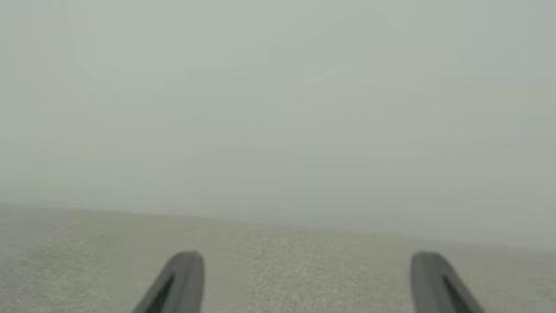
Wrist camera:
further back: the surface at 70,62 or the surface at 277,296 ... surface at 70,62
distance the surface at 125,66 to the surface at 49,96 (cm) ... 13.5
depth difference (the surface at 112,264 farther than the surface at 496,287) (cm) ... 6.0
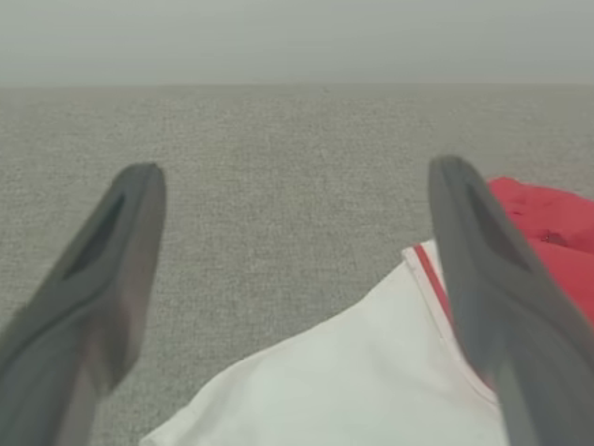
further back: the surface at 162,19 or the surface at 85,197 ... surface at 162,19
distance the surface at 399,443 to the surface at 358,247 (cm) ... 9.9
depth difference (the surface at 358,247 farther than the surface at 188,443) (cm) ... 7.7
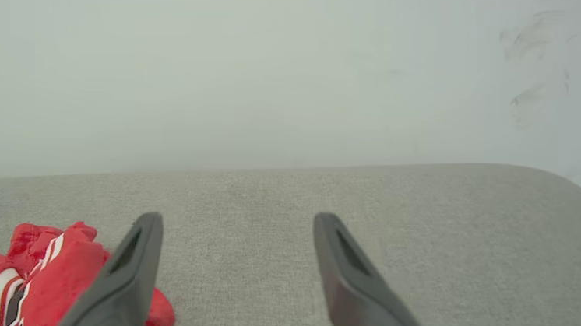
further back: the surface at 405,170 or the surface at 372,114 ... surface at 372,114
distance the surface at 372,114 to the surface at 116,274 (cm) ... 61.6
